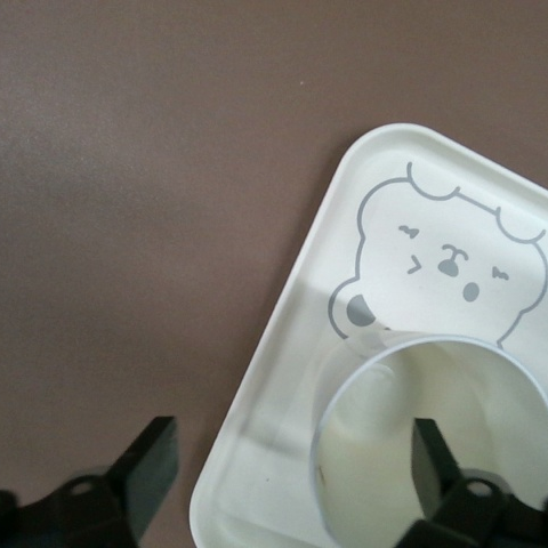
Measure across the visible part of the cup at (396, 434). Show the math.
Actual size ≈ 11.3 cm
Edges: (311, 457), (545, 395)
Size in the image = √((545 − 311)² + (457 − 395)²) = 242 px
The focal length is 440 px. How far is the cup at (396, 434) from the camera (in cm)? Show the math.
Distance = focal length × actual size / size in the image = 440 × 11.3 / 242 = 20.5 cm
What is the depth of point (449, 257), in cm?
21.1
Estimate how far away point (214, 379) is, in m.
0.203
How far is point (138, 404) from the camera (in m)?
0.199
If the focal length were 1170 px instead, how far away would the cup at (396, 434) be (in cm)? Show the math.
Distance = focal length × actual size / size in the image = 1170 × 11.3 / 242 = 54.6 cm
